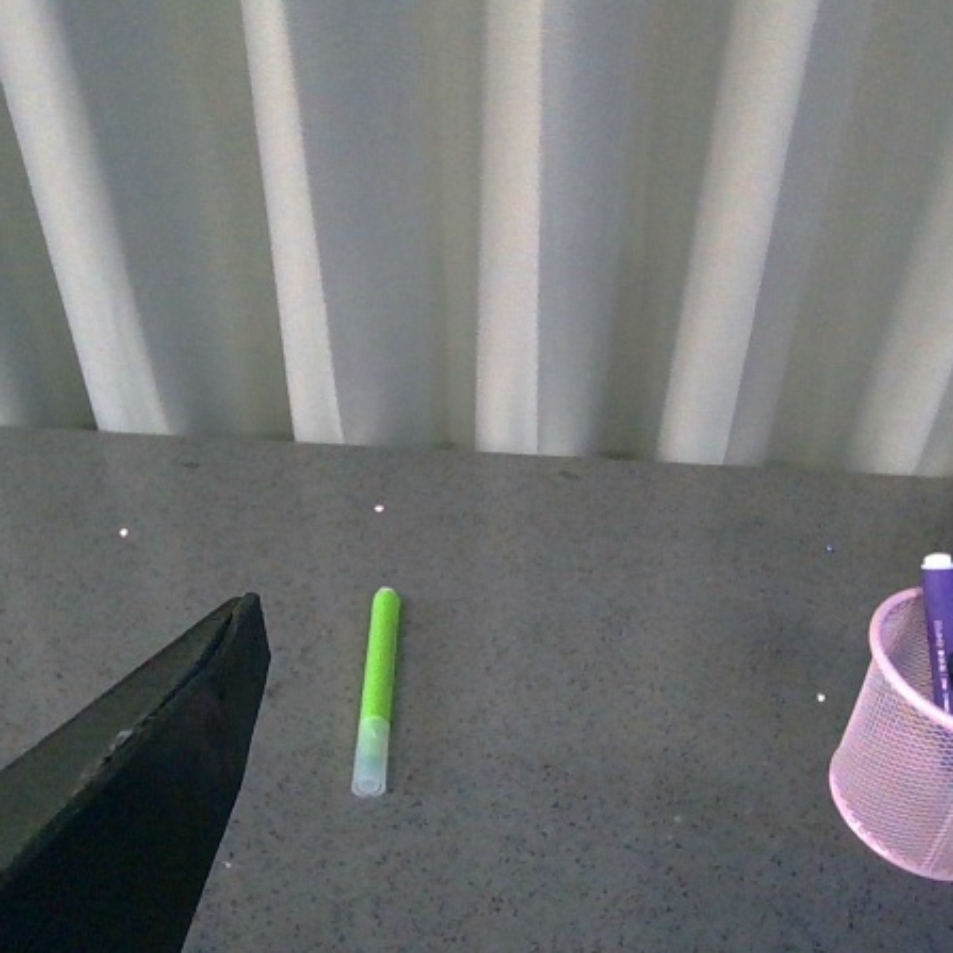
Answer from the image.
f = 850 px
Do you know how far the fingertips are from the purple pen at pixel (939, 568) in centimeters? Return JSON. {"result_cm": 32.8}
